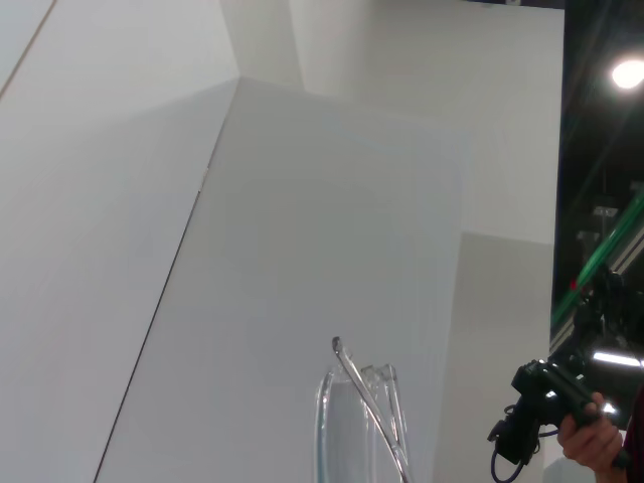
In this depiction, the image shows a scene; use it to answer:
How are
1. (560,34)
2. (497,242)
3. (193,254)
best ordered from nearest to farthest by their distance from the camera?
(193,254) → (497,242) → (560,34)

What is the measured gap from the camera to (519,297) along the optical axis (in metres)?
2.104

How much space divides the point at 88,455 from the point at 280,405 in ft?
0.754

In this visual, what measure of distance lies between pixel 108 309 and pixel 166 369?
5.08 inches

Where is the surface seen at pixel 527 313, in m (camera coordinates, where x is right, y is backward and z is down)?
(0.713, -2.072, 0.232)

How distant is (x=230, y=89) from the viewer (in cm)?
101.6

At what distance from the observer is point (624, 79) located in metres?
4.416

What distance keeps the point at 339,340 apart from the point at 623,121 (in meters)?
5.167

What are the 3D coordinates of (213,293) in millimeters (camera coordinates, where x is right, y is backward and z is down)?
(-139, -841, 67)

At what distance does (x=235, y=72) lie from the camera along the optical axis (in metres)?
1.043

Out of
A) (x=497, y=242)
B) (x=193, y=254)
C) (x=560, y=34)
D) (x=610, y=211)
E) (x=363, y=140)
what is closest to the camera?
(x=193, y=254)

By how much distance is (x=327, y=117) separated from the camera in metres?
1.017

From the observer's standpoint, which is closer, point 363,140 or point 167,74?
point 167,74

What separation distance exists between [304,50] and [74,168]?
117.4cm

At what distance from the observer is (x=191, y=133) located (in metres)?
0.881

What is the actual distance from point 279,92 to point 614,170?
5516 mm

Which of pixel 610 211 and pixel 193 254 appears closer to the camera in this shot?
pixel 193 254

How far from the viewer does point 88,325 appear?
66.0 centimetres

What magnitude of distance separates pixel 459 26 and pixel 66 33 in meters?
2.526

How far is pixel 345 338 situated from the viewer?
0.831 meters

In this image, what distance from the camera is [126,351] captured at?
756mm

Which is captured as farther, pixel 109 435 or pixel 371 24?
pixel 371 24

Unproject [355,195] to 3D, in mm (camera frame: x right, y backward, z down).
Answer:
(62, -945, -76)
